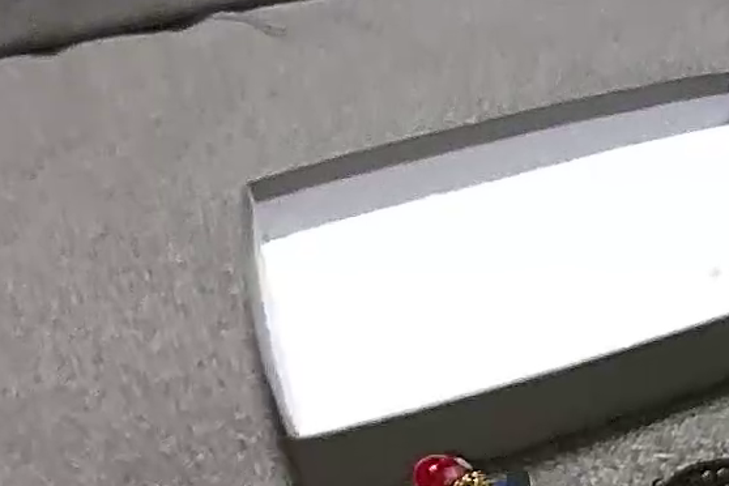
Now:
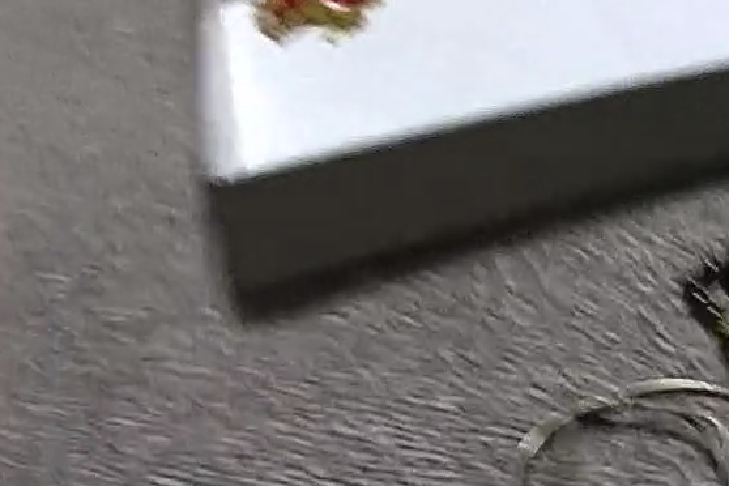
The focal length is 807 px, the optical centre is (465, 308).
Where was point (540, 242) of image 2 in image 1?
[534, 469]
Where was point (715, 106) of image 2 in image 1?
[663, 361]
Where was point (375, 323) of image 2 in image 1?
out of view
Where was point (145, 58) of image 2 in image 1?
[201, 288]
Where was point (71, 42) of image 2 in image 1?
[131, 264]
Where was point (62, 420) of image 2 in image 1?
out of view
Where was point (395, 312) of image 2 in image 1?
out of view
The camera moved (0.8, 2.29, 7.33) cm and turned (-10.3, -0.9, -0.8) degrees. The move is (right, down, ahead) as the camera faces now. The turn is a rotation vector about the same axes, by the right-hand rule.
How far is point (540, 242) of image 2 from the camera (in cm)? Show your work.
In image 1: (534, 469)
Lens distortion: small
With the camera's turn undone = (534, 469) rotated by (10.3, 0.9, 0.8) degrees = (544, 323)
Shift in y = 323 - 242 = 81 px
Pixels from centre = 323 - 308 = 15 px
Depth = (focal length * move down - pixels from centre * move ahead) / shift = (807 * 2.29 - 15 * 7.33) / 81 = (1848.03 - 109.95) / 81 = 1738.08 / 81 = 21.5 cm
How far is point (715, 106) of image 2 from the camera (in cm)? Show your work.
In image 1: (663, 361)
Lens distortion: too large to triangulate
Estimated depth ~ 19.8 cm
